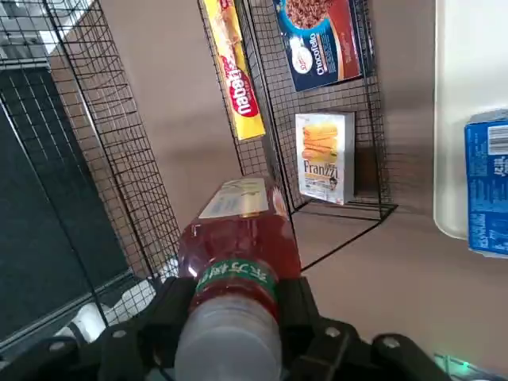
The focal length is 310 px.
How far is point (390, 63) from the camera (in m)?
0.455
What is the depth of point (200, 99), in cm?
78.5
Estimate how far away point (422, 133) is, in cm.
46.1
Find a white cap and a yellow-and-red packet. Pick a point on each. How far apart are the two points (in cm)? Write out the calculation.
White cap: at (230, 339), depth ≈ 9.8 cm
Yellow-and-red packet: at (223, 19), depth ≈ 36.2 cm
Difference across the image ≈ 25.6 cm
Depth difference = 36.2 - 9.8 = 26.4 cm
Straight-line distance = √(difference across the image² + depth difference²) = √(25.6² + 26.4²) = 36.8 cm
